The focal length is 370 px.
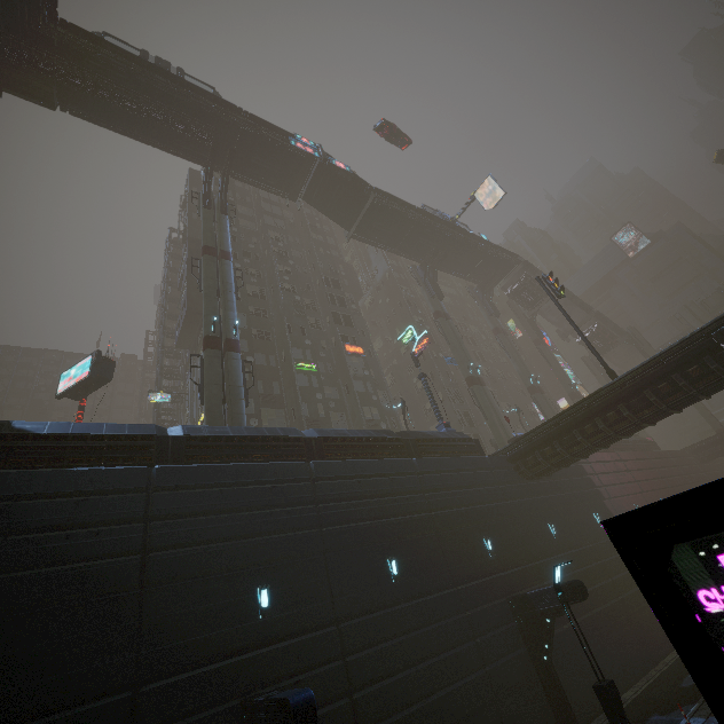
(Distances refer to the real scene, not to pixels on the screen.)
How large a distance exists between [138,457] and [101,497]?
6.25 feet

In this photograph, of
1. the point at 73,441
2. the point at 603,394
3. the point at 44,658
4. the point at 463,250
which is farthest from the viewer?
the point at 463,250

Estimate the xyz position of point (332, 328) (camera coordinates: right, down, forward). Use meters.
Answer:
(-3.12, -3.65, 39.00)

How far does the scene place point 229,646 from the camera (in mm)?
10952

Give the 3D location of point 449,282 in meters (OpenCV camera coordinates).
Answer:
(16.06, -14.69, 67.19)

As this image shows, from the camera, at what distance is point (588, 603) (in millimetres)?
19373

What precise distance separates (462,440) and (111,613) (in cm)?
1857

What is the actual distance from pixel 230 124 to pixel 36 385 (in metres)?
61.8

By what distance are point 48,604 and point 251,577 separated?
5313 millimetres

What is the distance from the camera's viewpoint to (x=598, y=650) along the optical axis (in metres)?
18.1

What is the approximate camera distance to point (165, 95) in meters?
27.9

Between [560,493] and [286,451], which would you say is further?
[560,493]

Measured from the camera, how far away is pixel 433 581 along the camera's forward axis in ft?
51.6

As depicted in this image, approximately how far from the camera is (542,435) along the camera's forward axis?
2157cm

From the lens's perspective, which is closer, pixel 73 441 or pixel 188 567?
pixel 188 567

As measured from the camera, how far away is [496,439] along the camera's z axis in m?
32.7

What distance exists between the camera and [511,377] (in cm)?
5622

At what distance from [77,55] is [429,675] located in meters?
40.6

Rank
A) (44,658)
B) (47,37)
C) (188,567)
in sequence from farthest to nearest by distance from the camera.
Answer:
(47,37), (188,567), (44,658)

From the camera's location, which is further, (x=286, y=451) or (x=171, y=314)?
(x=171, y=314)

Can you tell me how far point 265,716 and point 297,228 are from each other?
50.0m

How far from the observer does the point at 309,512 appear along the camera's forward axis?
14537 millimetres

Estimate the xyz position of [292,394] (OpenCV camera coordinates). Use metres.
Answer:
(-5.82, 2.70, 30.77)
